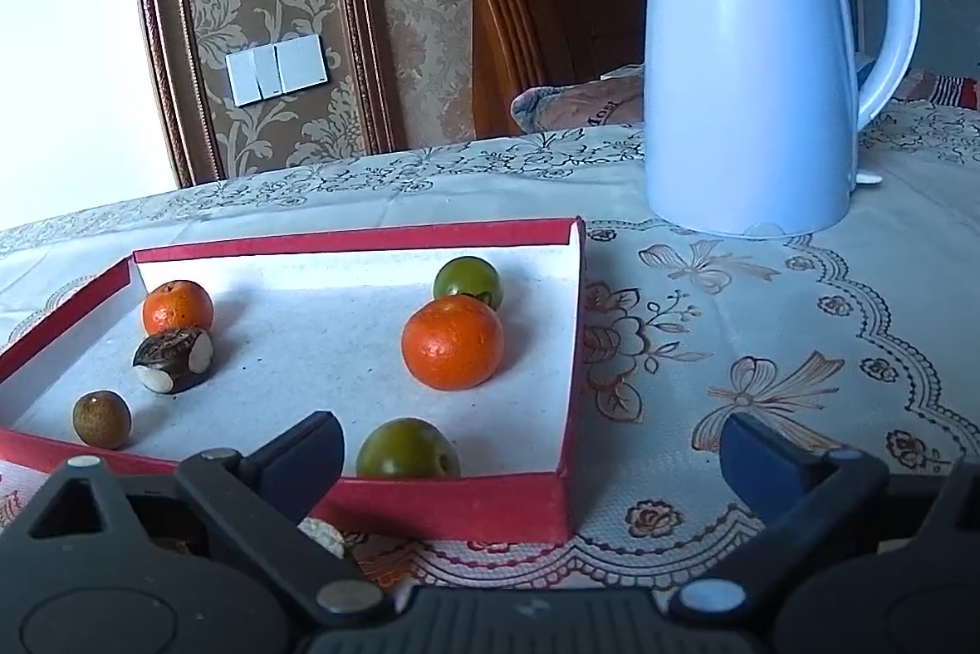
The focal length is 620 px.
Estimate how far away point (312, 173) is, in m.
0.621
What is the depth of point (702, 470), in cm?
20.3
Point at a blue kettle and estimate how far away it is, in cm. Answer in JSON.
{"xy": [750, 58], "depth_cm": 33.9}
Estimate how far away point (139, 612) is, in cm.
4.6
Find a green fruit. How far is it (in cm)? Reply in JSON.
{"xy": [409, 449], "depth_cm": 18.5}
